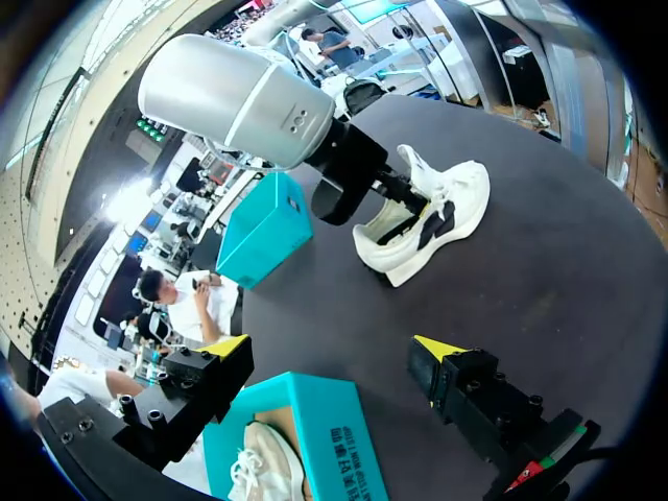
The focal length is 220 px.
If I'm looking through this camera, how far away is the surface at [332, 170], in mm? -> 218 mm
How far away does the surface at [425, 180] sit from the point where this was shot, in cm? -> 29.1 cm
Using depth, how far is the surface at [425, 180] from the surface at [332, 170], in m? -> 0.156 m
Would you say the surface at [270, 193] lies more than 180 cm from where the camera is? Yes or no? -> no
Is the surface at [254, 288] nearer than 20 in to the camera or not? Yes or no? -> no
